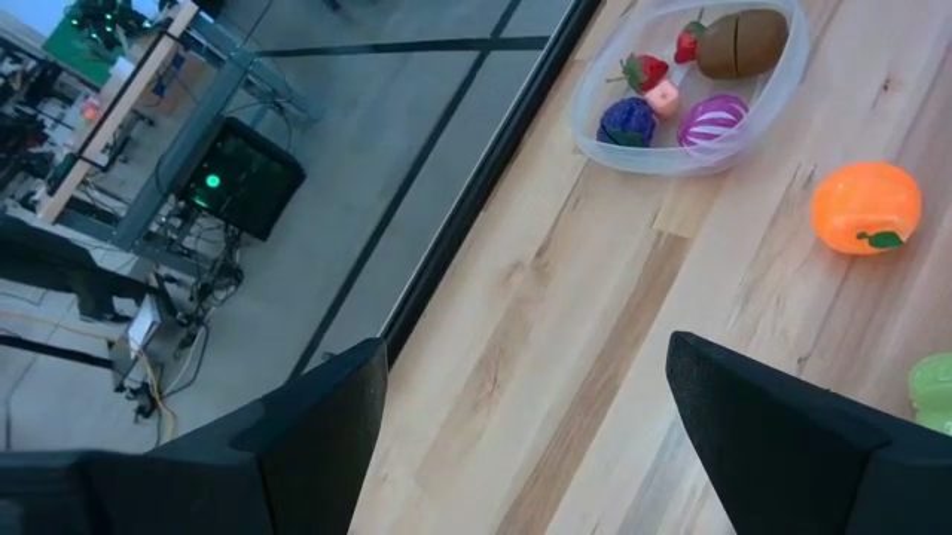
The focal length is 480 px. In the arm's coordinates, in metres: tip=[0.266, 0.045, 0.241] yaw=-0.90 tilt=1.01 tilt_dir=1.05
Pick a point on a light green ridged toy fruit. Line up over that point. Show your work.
Light green ridged toy fruit: pixel (930, 376)
Going straight down, the gripper lands at: (712, 493)
Offset right in the picture ≈ 0.120 m
Offset up in the picture ≈ 0.042 m
Picture right, in the arm's axes = (cos(yaw), sin(yaw)) = (cos(-0.90), sin(-0.90)) = (0.622, -0.783)
Picture up, in the arm's axes = (-sin(yaw), cos(yaw)) = (0.783, 0.622)
Move = offset right × picture right + offset up × picture up = 0.120 × (0.622, -0.783) + 0.042 × (0.783, 0.622) = (0.108, -0.068) m
Goal = tip + move = (0.266, 0.045) + (0.108, -0.068) = (0.374, -0.023) m
Distance to move = √(0.108² + (-0.068)²) = 0.128 m
Already lined up (within 0.02 m)? 0.128 ≥ 0.02, so no
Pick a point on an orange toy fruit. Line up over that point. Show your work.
Orange toy fruit: pixel (867, 198)
Going straight down, the gripper lands at: (712, 493)
Offset right in the picture ≈ 0.128 m
Offset up in the picture ≈ 0.140 m
Picture right, in the arm's axes = (cos(yaw), sin(yaw)) = (cos(-0.90), sin(-0.90)) = (0.622, -0.783)
Picture up, in the arm's axes = (-sin(yaw), cos(yaw)) = (0.783, 0.622)
Move = offset right × picture right + offset up × picture up = 0.128 × (0.622, -0.783) + 0.140 × (0.783, 0.622) = (0.189, -0.013) m
Goal = tip + move = (0.266, 0.045) + (0.189, -0.013) = (0.455, 0.032) m
Distance to move = √(0.189² + (-0.013)²) = 0.189 m
Already lined up (within 0.02 m)? 0.189 ≥ 0.02, so no
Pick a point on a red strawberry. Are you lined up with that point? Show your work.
Red strawberry: pixel (643, 67)
Going straight down, the gripper lands at: (712, 493)
Offset right in the picture ≈ 0.033 m (as if seen from straight overhead; perspective puts the point's pixel left of the landing spot)
Offset up in the picture ≈ 0.349 m
Picture right, in the arm's axes = (cos(yaw), sin(yaw)) = (cos(-0.90), sin(-0.90)) = (0.622, -0.783)
Picture up, in the arm's axes = (-sin(yaw), cos(yaw)) = (0.783, 0.622)
Move = offset right × picture right + offset up × picture up = 0.033 × (0.622, -0.783) + 0.349 × (0.783, 0.622) = (0.294, 0.191) m
Goal = tip + move = (0.266, 0.045) + (0.294, 0.191) = (0.560, 0.236) m
Distance to move = √(0.294² + 0.191²) = 0.351 m
Lined up (within 0.02 m)? 0.351 ≥ 0.02, so no
